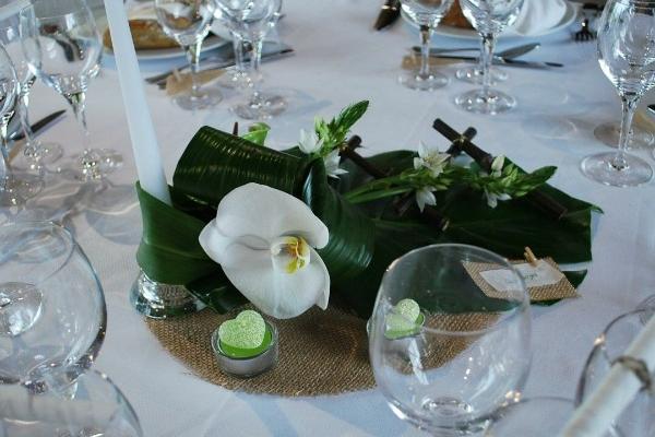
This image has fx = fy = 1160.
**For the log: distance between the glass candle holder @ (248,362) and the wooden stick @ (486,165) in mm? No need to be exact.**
approximately 280 mm

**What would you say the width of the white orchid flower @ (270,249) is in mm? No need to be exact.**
approximately 91 mm

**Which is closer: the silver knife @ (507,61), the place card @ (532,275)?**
the place card

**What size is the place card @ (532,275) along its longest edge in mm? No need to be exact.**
approximately 72 mm

